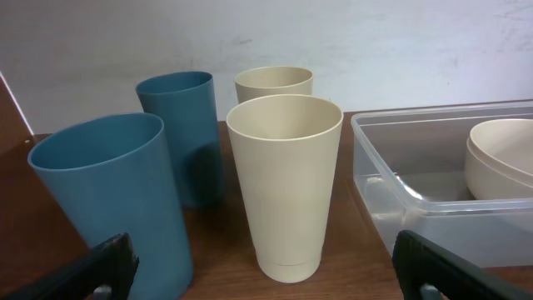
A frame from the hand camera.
**By how much should the gripper move forward to bring its tips level with the blue cup at (176,95), in cm? A rough figure will do.**
21 cm

**Sideways, where's the blue cup at (176,95) compared to the fingertips, in cm? A rough figure will do.**
9 cm to the left

